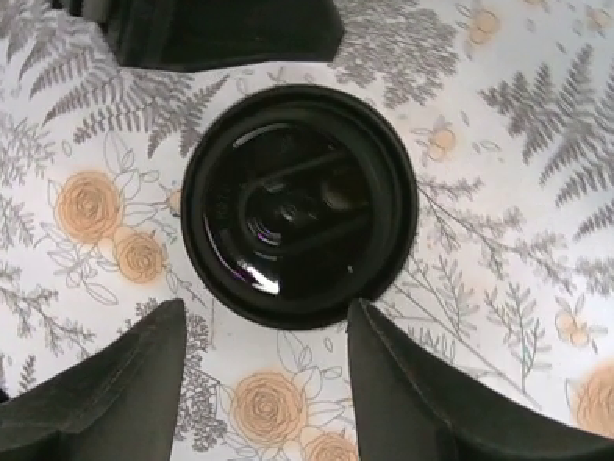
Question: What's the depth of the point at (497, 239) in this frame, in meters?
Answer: About 0.304 meters

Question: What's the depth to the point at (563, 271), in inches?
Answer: About 11.8 inches

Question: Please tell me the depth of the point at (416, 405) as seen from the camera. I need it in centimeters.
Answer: About 8.6 centimeters

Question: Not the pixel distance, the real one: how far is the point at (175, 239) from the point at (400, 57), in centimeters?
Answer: About 15.0 centimeters

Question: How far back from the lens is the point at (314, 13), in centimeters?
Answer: About 19.5 centimeters

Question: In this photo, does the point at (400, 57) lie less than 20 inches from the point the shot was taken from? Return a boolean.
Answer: True

